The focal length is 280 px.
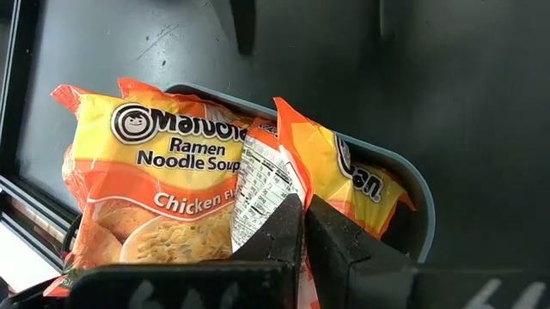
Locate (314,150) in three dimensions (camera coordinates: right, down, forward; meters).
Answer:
(0.016, -0.003, 0.118)

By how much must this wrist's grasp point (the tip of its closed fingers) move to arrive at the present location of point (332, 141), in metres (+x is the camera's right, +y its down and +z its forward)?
(0.014, -0.026, 0.012)

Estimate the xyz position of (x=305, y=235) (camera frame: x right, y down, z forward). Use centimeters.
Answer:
(0.9, 2.7, 9.4)

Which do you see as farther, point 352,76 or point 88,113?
point 352,76

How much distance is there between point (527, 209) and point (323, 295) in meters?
0.181

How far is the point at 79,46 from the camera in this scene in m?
0.386

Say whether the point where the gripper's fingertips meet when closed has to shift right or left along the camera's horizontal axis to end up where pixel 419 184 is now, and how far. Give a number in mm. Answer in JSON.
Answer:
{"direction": "right", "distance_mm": 94}

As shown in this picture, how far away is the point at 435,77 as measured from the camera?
0.202 m

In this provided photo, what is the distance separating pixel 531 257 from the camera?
0.587ft

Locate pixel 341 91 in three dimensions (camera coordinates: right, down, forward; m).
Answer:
(0.053, -0.055, 0.231)

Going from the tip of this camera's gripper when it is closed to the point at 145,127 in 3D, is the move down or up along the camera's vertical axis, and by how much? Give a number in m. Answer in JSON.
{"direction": "up", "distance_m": 0.036}

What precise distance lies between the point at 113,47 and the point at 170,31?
0.330 ft

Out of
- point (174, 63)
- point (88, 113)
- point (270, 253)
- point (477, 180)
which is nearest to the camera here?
point (270, 253)

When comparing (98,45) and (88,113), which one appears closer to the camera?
(88,113)

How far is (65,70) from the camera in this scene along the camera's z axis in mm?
399

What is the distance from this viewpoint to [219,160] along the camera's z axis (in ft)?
0.566

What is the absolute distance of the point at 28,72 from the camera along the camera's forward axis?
441mm

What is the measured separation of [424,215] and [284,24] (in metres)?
0.199

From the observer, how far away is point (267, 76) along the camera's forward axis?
261mm

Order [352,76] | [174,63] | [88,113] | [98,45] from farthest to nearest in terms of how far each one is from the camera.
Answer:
[98,45] > [174,63] > [352,76] > [88,113]

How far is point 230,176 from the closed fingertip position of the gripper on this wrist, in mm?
77

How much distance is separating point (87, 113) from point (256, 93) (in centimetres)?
14.9

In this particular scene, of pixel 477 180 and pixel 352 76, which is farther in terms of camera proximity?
pixel 352 76

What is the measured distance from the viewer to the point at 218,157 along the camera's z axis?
0.172 metres

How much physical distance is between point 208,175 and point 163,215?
0.034 metres

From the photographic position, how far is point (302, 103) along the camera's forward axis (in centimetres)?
24.6

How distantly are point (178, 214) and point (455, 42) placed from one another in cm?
22.1
